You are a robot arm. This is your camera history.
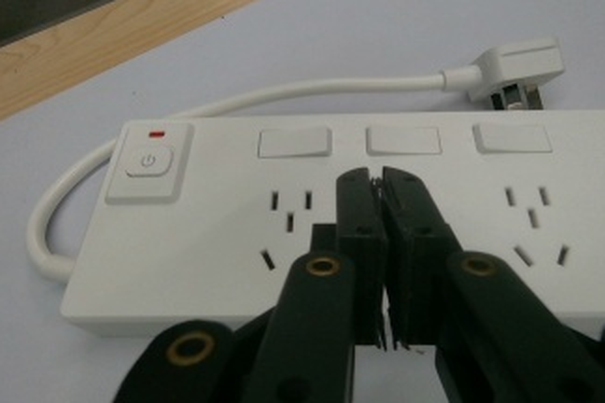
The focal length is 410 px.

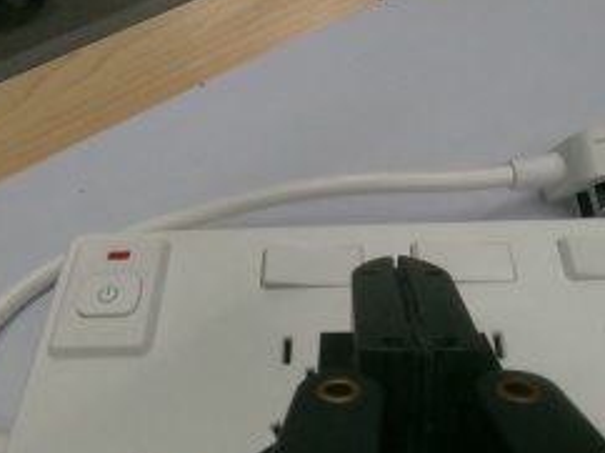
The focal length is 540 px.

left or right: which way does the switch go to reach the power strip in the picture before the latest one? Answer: Left
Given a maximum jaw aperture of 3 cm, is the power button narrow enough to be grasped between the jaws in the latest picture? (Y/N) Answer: Y
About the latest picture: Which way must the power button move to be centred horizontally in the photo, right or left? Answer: Right
